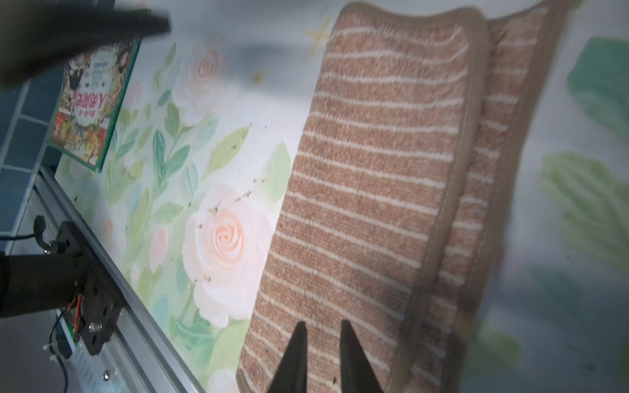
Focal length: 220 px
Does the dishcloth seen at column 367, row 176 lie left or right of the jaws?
That's right.
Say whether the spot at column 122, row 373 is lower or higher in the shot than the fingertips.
The spot at column 122, row 373 is lower in the shot.
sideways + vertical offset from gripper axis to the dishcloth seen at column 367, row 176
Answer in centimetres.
It's 3.3 centimetres to the right and 3.7 centimetres up.
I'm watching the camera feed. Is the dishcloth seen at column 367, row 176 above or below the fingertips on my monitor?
In the frame, the dishcloth seen at column 367, row 176 is above the fingertips.
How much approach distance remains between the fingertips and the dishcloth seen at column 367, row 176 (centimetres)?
About 7.6 centimetres along the axis.
